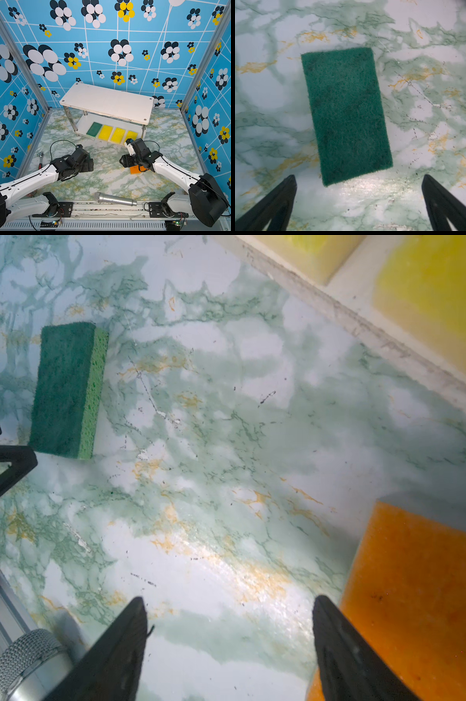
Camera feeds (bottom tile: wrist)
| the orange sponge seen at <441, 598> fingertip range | 3.7 in |
